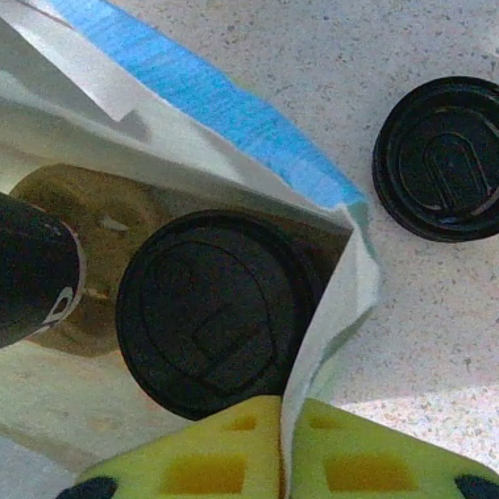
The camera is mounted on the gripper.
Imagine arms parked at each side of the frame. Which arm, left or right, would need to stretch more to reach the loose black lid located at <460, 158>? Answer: left
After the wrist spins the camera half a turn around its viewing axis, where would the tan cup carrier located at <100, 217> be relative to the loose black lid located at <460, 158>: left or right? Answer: right
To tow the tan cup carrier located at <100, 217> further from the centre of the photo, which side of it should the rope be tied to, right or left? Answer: left
